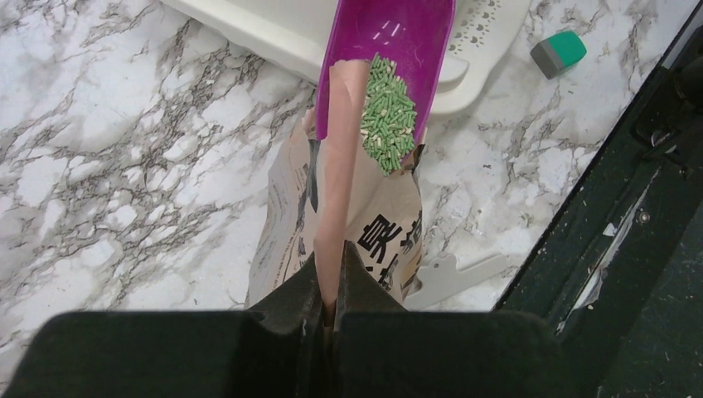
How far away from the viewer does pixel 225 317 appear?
34 millimetres

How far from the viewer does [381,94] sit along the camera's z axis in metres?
0.175

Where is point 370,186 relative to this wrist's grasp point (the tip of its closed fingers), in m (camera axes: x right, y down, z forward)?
(0.014, -0.026, 0.013)

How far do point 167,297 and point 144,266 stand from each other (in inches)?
1.55

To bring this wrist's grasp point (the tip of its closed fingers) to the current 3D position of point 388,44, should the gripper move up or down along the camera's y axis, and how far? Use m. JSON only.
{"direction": "up", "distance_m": 0.104}

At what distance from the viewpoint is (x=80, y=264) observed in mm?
357

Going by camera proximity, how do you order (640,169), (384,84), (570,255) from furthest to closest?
(640,169)
(570,255)
(384,84)

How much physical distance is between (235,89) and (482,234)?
1.054 ft

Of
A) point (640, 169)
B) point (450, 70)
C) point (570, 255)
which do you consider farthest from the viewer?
point (640, 169)

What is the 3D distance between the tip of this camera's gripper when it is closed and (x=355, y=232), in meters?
0.024

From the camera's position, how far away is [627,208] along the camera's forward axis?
1.339 feet

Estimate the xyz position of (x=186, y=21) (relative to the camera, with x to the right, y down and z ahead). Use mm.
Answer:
(-198, -215, 420)

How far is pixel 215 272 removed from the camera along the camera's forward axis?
1.195 feet

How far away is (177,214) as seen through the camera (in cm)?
37.4

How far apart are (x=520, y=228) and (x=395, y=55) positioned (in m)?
0.281

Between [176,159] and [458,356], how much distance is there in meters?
0.412

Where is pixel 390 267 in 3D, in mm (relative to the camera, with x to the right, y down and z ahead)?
(19, 35, 195)

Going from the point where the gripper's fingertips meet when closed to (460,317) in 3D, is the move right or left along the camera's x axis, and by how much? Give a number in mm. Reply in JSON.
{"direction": "right", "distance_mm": 17}

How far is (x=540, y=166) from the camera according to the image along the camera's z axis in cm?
41.2

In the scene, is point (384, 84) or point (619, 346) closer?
point (384, 84)

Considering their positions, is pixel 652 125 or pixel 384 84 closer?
pixel 384 84

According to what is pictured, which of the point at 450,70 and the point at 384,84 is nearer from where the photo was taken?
the point at 384,84

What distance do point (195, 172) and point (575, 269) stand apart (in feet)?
1.401

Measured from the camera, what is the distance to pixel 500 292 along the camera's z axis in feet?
1.245

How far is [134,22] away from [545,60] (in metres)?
0.488

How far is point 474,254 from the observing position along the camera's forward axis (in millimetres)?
386

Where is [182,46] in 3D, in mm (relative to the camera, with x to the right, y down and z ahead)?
(-200, -181, 413)
